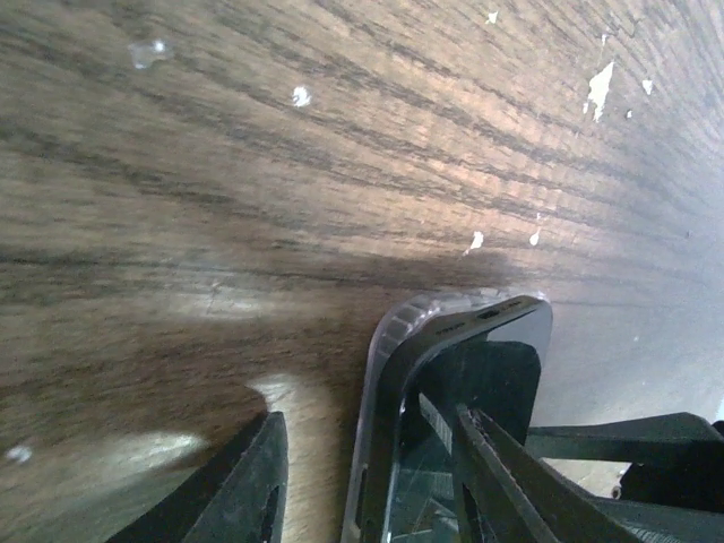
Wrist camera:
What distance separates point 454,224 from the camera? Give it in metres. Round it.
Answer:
About 0.12 m.
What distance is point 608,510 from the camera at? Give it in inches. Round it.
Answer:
Around 5 in.
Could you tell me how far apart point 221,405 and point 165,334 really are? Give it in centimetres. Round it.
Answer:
The distance is about 2 cm.
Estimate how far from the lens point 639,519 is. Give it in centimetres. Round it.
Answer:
Approximately 13 cm.
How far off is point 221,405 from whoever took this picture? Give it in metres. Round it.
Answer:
About 0.09 m from the camera.
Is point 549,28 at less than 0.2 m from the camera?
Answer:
Yes.
